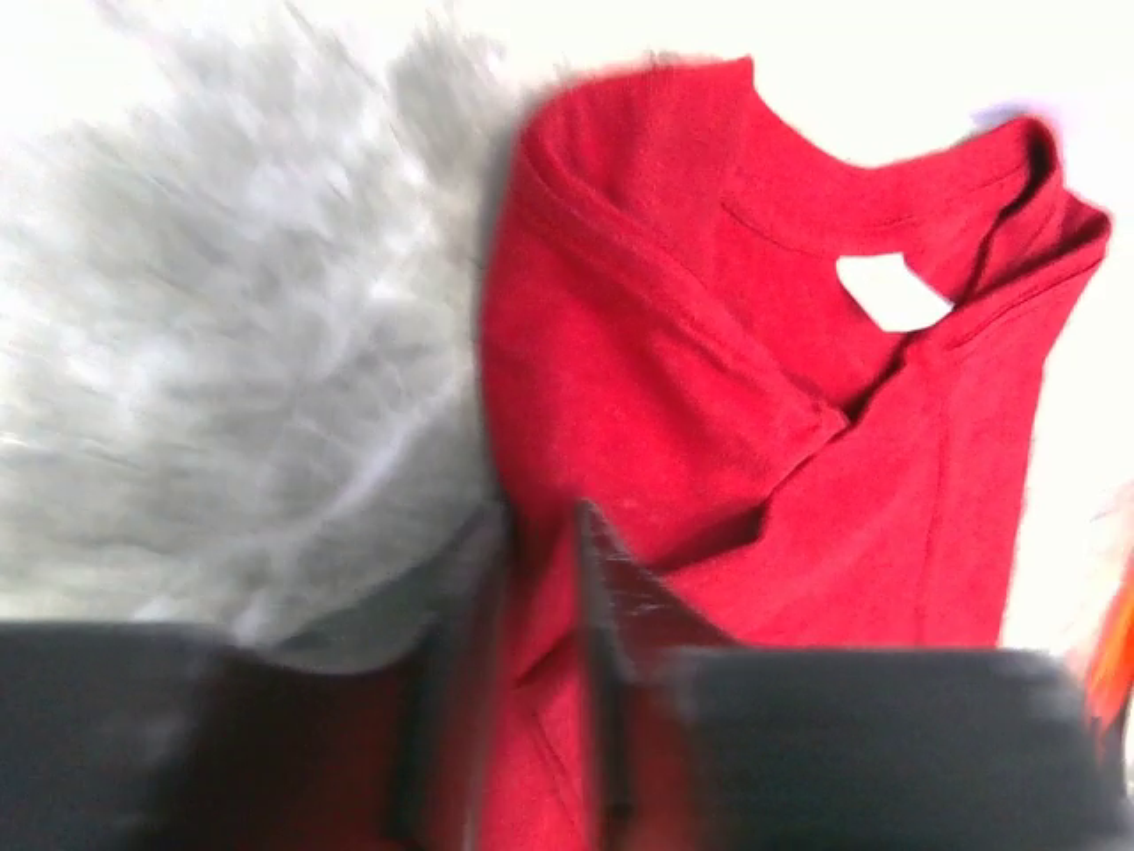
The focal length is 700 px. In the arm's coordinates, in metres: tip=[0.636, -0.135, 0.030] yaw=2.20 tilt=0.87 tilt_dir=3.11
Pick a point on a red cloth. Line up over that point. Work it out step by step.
Red cloth: pixel (812, 468)
Spot straight below the gripper: (536, 512)
Error right in the picture ≈ 0.091 m
Error up in the picture ≈ -0.004 m
Picture right, in the arm's axes = (cos(yaw), sin(yaw)) = (cos(2.20), sin(2.20)) = (-0.589, 0.808)
Picture up, in the arm's axes = (-sin(yaw), cos(yaw)) = (-0.808, -0.589)
Move = error right × picture right + error up × picture up = 0.091 × (-0.589, 0.808) + (-0.004) × (-0.808, -0.589) = (-0.050, 0.076) m
Goal = tip + move = (0.636, -0.135) + (-0.050, 0.076) = (0.586, -0.059) m
Length of the move = √((-0.050)² + 0.076²) = 0.091 m
Lined up already (within 0.02 m)? 0.091 ≥ 0.02, so no
